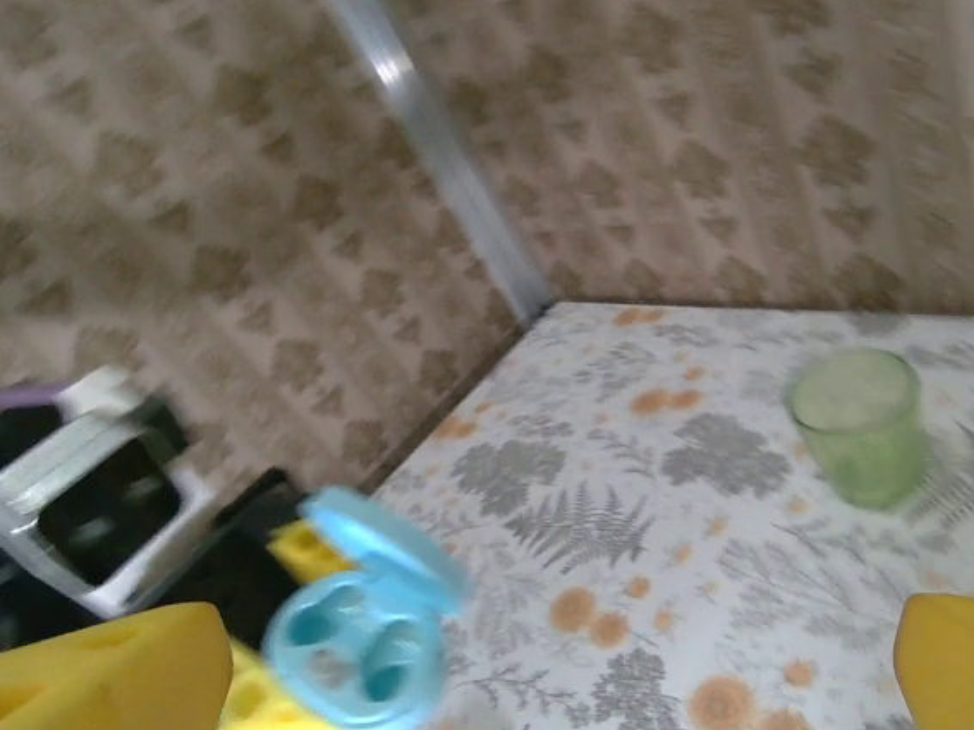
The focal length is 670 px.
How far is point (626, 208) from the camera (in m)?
0.78
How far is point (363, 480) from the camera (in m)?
0.89
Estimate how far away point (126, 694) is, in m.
0.07
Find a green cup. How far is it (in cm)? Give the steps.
Pixel: (852, 404)
Edges: (832, 355), (906, 493)
Apparent size = √((906 − 832)² + (493 − 355)²) = 157 px
Physical size ≈ 10.7 cm
Depth = focal length × physical size / apparent size = 670 × 10.7 / 157 = 45.7 cm
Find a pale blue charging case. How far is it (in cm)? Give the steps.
Pixel: (353, 644)
Edges: (336, 725), (395, 515)
Apparent size = √((395 − 336)² + (725 − 515)²) = 218 px
Physical size ≈ 5.9 cm
Depth = focal length × physical size / apparent size = 670 × 5.9 / 218 = 18.1 cm
